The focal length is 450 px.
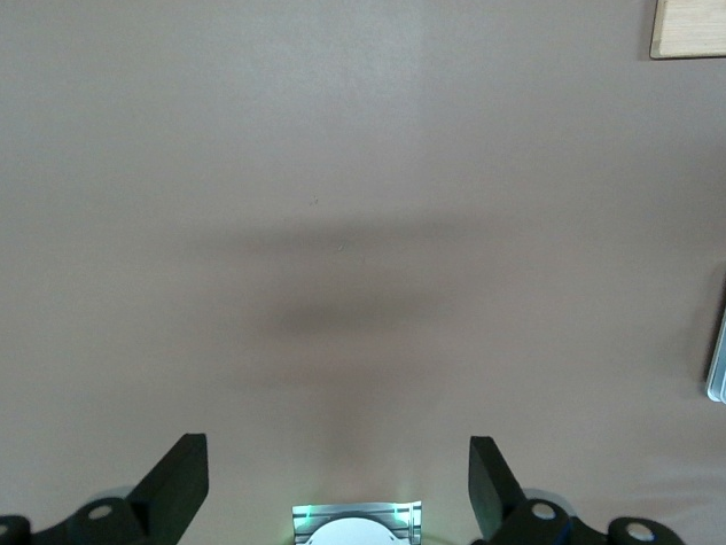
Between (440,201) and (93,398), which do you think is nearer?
(440,201)

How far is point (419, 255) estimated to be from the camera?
1.771 feet

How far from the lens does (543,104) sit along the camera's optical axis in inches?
19.20

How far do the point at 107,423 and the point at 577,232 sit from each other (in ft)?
2.19

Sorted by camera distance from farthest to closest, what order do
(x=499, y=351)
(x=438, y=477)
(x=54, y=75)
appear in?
(x=438, y=477) > (x=499, y=351) > (x=54, y=75)

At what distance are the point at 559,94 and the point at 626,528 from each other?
1.605 feet

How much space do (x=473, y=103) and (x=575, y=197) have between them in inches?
6.54

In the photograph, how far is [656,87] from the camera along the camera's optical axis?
1.588 feet

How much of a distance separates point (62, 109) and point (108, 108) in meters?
0.05

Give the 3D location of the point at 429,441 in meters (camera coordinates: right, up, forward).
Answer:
(0.095, -0.241, 0.630)

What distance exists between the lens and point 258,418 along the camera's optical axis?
0.61 meters

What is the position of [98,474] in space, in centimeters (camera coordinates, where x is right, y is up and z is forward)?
(-38.1, -29.1, 63.4)

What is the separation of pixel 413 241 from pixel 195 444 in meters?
0.42

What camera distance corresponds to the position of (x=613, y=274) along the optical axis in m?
0.55

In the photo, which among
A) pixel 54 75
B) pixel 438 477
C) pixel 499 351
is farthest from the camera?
pixel 438 477

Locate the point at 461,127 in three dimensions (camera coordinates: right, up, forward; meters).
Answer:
(0.110, 0.161, 0.494)

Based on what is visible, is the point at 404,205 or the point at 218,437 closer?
the point at 404,205

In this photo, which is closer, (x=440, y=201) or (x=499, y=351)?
(x=440, y=201)

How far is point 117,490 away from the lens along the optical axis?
0.64 metres

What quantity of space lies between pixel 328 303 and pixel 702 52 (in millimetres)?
498

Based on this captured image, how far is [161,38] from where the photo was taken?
1.502 feet

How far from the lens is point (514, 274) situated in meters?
0.55

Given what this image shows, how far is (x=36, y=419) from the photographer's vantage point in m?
0.60
